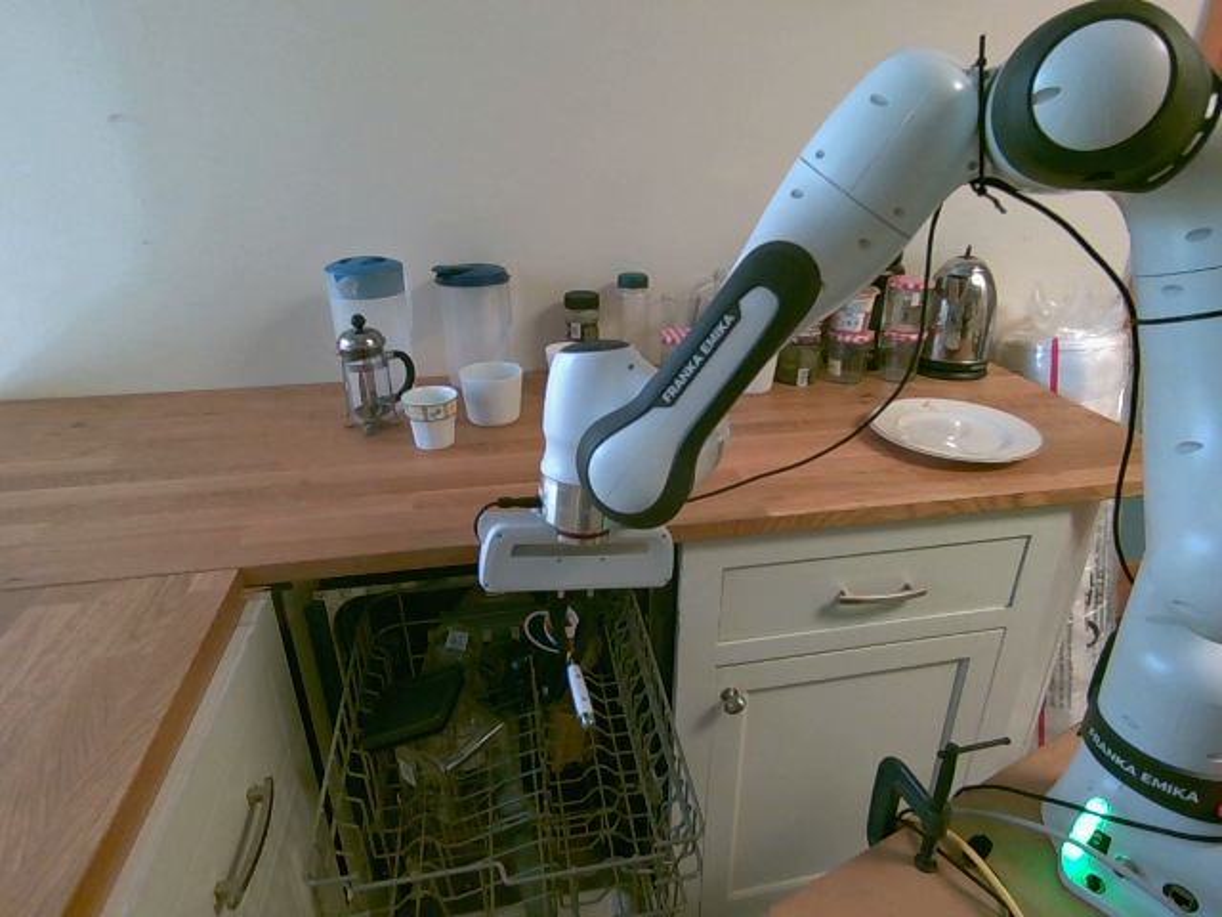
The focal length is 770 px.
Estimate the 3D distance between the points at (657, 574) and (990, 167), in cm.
47.4
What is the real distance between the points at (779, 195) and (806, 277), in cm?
8.0
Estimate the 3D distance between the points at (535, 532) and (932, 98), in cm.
49.6
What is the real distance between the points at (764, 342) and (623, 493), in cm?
16.0
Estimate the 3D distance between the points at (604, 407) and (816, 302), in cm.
22.1
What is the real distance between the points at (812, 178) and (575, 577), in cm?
43.9
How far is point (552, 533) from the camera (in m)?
0.769
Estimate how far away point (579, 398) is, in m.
0.705
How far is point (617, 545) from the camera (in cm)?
79.0
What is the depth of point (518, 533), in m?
0.761
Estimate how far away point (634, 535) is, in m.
0.784
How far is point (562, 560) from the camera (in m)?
0.781
